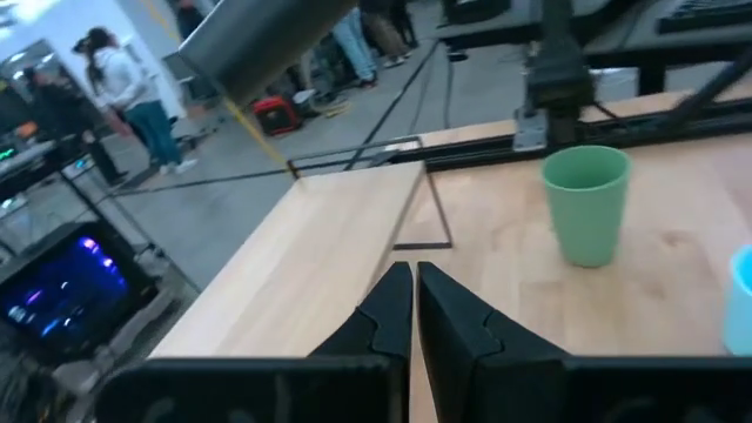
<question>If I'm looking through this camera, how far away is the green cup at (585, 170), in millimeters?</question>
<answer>430 millimeters.</answer>
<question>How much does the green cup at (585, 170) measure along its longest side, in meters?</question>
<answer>0.14 meters.</answer>
